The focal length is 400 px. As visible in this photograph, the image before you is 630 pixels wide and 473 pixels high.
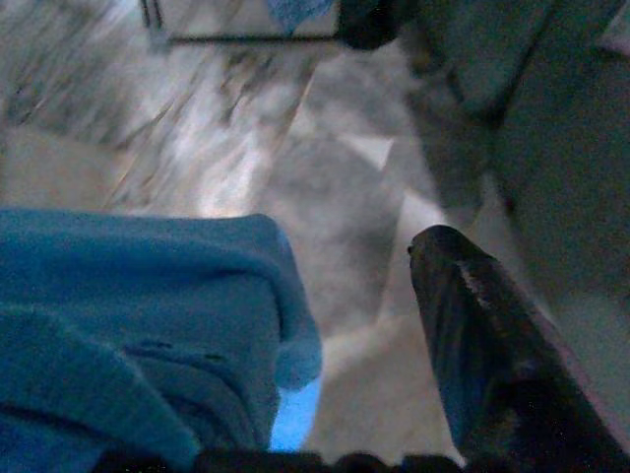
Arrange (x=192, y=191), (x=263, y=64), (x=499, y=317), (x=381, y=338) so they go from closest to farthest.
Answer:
(x=499, y=317), (x=381, y=338), (x=192, y=191), (x=263, y=64)

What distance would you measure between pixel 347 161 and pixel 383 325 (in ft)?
1.273

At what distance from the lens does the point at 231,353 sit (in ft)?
0.231

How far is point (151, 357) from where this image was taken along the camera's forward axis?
0.221 feet

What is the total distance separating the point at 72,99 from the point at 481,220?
101.8cm

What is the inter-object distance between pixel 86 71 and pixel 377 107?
2.508 feet

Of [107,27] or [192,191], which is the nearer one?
[192,191]

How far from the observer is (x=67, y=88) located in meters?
1.002

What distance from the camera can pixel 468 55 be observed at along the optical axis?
922mm

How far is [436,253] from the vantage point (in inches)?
3.24

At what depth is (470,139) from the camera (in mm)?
977

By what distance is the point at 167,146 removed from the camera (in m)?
0.923

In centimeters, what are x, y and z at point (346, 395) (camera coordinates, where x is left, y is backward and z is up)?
(-5.2, -68.3, -27.8)

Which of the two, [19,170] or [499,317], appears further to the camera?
[19,170]

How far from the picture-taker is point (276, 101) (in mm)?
1011

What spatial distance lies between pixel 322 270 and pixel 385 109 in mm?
477

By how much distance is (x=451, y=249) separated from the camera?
3.14 inches

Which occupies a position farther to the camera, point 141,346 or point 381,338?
point 381,338

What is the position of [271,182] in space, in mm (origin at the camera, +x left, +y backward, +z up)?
(98, -885, 111)

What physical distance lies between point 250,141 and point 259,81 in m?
0.209

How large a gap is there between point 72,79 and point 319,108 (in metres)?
0.640

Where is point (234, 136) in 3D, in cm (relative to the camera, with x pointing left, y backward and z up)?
(19.2, -94.5, 22.9)

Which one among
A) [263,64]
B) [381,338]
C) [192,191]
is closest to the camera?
[381,338]
